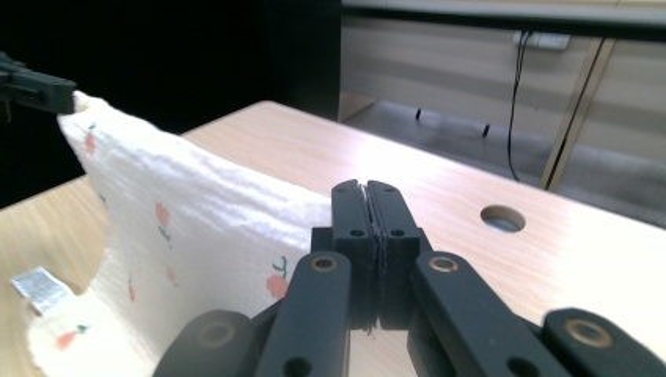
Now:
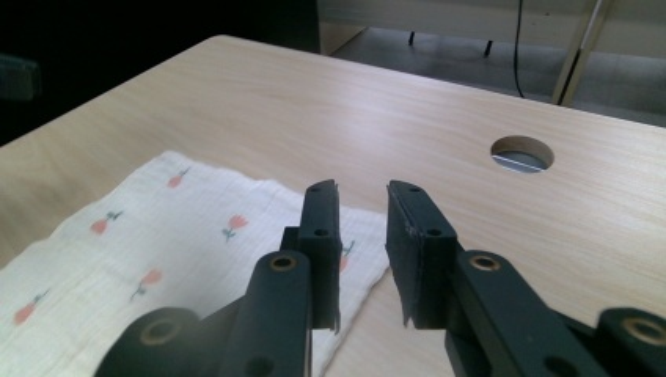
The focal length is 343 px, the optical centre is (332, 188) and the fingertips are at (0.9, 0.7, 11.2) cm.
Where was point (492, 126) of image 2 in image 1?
[481, 195]
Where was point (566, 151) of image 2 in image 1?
[534, 220]
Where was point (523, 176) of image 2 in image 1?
[502, 234]
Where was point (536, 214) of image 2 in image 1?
[510, 261]
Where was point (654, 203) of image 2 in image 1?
[596, 261]
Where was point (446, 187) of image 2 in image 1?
[446, 236]
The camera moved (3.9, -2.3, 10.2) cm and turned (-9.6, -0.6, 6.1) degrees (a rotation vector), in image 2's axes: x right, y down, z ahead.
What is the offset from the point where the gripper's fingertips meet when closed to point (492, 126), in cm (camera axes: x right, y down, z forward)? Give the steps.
Match in image 1: (481, 195)
Lens distortion: small
Corrected for the turn = (481, 195) rotated by (9.6, 0.6, -6.1) degrees = (484, 121)
Parallax in x = 484 - 492 = -8 px, too small to triangulate
Depth ≈ 32.5 cm
Right of the camera = (x - centre x) × depth / focal length = (492 - 332) × 32.5 / 343 = 15.2 cm
Down from the camera = (y - centre y) × depth / focal length = (126 - 188) × 32.5 / 343 = -5.9 cm
From the fingertips = (right, down, depth) - fingertips = (15.2, -5.9, 32.5) - (0.9, 0.7, 11.2) = (14.3, -6.6, 21.3) cm
Between the fingers? no
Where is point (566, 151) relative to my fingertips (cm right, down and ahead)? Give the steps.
Match in image 1: (534, 220)
Lens distortion: small
Corrected for the turn = (534, 220) rotated by (9.6, 0.6, -6.1) degrees = (539, 140)
Parallax in x = 539 - 566 = -27 px
Pixels from centre = 539 - 332 = 207 px
Depth = (focal length × move right - pixels from centre × move ahead) / parallax = (343 × 3.9 - 207 × 10.2) / (-27) = (1337.7 - 2111.4) / (-27) = -773.7 / (-27) = 28.7 cm
Right of the camera ≈ 19.8 cm
Down from the camera ≈ -3.1 cm
From the fingertips = (right, down, depth) - fingertips = (19.8, -3.1, 28.7) - (0.9, 0.7, 11.2) = (18.9, -3.8, 17.5) cm
Between the fingers? no
